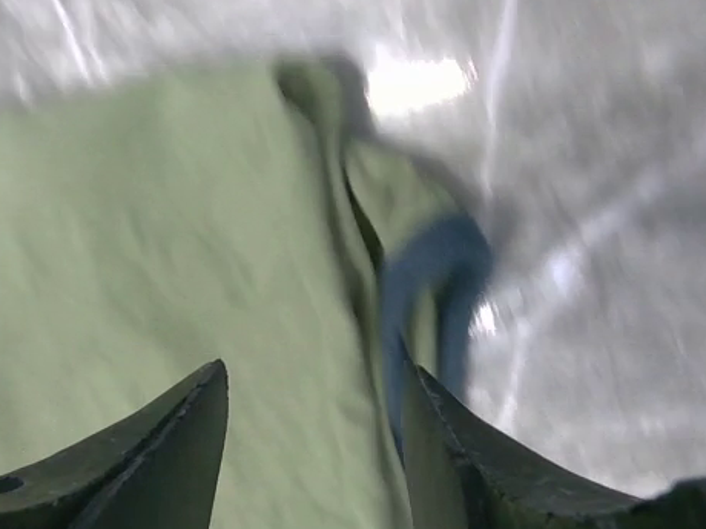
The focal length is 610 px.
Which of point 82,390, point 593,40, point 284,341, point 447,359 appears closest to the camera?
point 593,40

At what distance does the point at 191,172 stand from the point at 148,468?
168 millimetres

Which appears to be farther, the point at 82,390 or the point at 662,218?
the point at 82,390

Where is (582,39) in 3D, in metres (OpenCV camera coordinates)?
(0.065, -0.063, 0.175)

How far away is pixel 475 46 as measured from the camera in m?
0.186

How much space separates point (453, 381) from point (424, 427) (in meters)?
0.115

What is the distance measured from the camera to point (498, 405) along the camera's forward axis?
0.719 feet

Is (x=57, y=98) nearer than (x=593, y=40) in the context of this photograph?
No

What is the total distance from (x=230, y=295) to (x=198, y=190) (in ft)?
0.145

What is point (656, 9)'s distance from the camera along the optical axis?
0.549 ft

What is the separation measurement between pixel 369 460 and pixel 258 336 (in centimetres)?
7.0

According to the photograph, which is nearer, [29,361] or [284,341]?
[284,341]

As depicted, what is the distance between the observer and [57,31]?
240mm

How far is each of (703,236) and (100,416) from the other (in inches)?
10.96

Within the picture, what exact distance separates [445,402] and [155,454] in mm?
53

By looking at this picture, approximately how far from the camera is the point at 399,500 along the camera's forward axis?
249mm

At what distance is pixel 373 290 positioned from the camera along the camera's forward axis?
21.7 cm

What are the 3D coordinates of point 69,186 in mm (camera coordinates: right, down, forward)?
(-124, -34, 262)

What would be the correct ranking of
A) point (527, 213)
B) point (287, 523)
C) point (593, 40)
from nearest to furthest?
point (593, 40) < point (527, 213) < point (287, 523)

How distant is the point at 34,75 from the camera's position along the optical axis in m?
0.251

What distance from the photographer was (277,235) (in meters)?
0.231

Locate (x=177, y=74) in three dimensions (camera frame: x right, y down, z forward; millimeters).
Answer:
(-65, -70, 226)

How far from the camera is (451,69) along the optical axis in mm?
190
